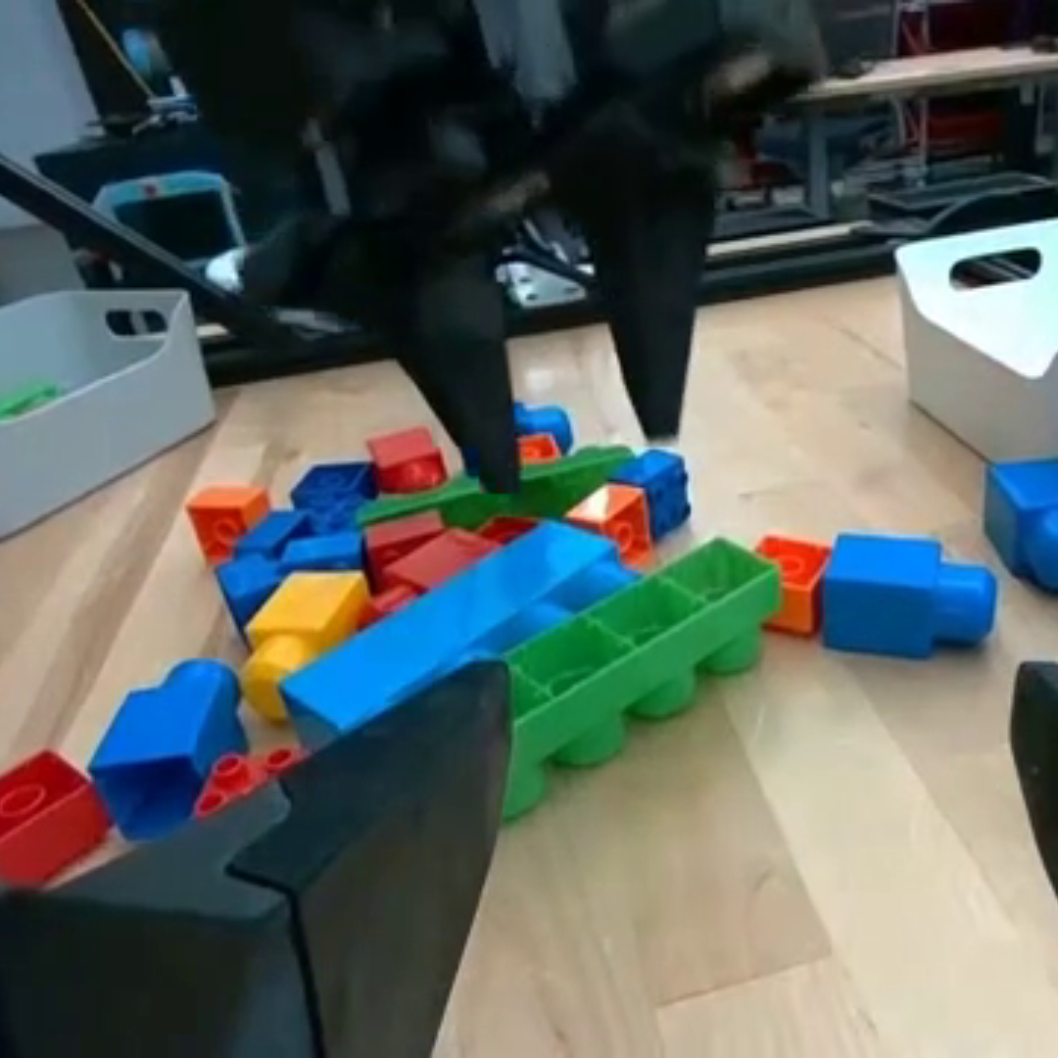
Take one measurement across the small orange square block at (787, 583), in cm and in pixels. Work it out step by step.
Physical size ≈ 3.8 cm
Endpoints: (780, 631), (795, 538)
Apparent size = √((795 − 780)² + (631 − 538)²) = 94 px
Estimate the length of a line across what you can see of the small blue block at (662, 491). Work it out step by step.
Physical size ≈ 3.8 cm
Endpoints: (639, 457), (684, 522)
Apparent size = √((684 − 639)² + (522 − 457)²) = 79 px
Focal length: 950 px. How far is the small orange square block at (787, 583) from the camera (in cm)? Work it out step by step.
Depth = focal length × physical size ÷ apparent size = 950 × 3.8 ÷ 94 = 38.4 cm
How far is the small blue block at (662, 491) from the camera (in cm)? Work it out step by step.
Depth = focal length × physical size ÷ apparent size = 950 × 3.8 ÷ 79 = 45.7 cm
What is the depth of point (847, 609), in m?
0.341
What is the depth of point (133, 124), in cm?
271.9
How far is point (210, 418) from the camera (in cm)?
62.8
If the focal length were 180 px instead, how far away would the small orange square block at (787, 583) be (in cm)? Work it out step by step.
Depth = focal length × physical size ÷ apparent size = 180 × 3.8 ÷ 94 = 7.3 cm
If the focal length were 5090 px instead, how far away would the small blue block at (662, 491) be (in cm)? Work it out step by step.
Depth = focal length × physical size ÷ apparent size = 5090 × 3.8 ÷ 79 = 244.8 cm
